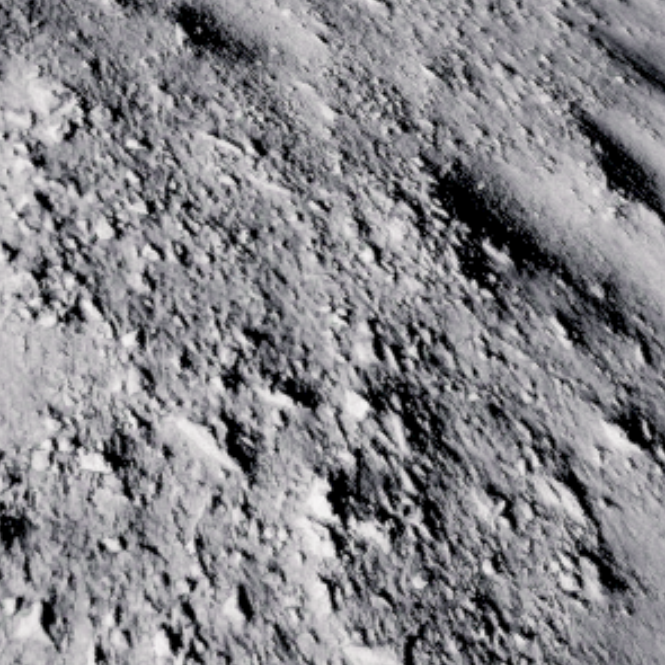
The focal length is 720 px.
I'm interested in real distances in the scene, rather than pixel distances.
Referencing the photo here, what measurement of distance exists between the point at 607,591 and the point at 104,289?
1509 mm

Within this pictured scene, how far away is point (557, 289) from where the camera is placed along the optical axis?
8.80ft

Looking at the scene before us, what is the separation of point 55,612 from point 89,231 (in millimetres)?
971

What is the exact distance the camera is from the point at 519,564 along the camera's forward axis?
1996mm

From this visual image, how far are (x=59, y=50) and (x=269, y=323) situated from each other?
1271 mm

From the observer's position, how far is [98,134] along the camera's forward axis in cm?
222

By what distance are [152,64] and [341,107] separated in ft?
2.55

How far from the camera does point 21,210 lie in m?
1.95

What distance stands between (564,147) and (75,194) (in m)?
2.24

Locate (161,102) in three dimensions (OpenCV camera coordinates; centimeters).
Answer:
(-61, -82, 242)

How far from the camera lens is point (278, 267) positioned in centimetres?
221

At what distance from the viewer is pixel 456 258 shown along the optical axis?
2.56 m

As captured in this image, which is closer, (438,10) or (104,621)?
(104,621)

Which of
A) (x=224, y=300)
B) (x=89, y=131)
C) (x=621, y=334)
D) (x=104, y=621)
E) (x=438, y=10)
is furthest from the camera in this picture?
(x=438, y=10)

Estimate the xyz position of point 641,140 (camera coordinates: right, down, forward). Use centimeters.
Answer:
(154, -98, 361)

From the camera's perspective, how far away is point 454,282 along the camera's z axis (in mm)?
2488

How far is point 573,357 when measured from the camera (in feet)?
8.24

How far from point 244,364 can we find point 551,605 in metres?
0.95

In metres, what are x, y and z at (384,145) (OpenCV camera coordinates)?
(0.20, -0.75, 2.78)

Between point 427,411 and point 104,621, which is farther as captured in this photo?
point 427,411

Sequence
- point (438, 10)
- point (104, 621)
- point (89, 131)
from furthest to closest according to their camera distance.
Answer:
point (438, 10) > point (89, 131) > point (104, 621)

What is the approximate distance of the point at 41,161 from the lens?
2069 mm

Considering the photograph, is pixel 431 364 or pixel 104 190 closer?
pixel 104 190
